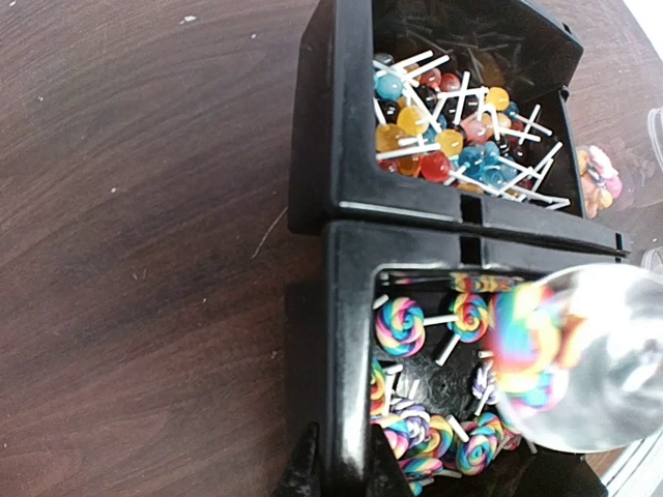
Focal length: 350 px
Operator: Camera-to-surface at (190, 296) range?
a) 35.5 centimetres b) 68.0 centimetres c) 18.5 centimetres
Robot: c
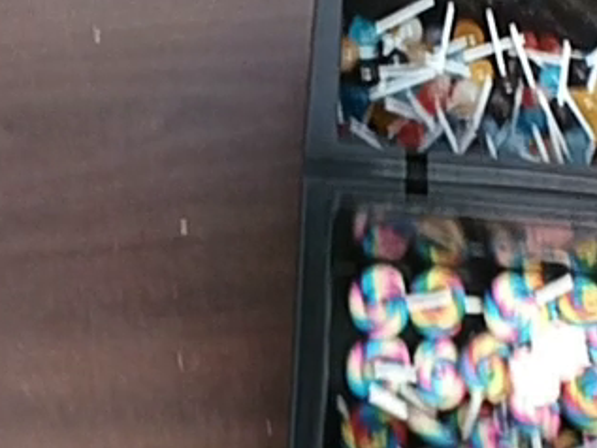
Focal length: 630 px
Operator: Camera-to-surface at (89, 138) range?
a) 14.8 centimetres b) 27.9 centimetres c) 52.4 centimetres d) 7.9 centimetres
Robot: b
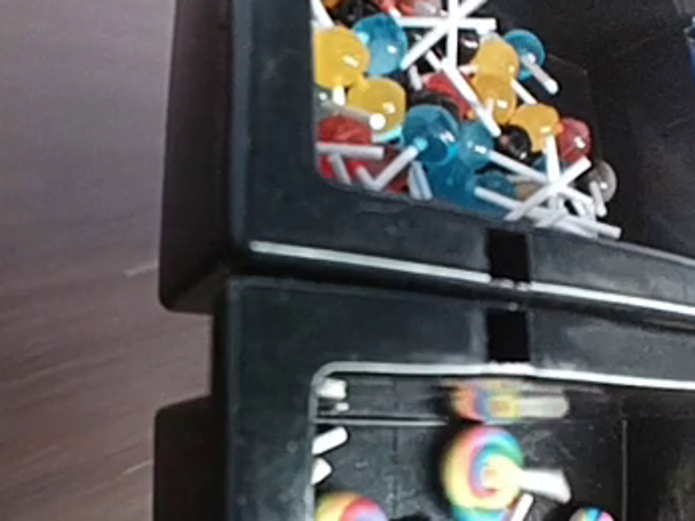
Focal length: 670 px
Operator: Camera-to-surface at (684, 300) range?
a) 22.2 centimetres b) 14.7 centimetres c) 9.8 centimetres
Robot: c
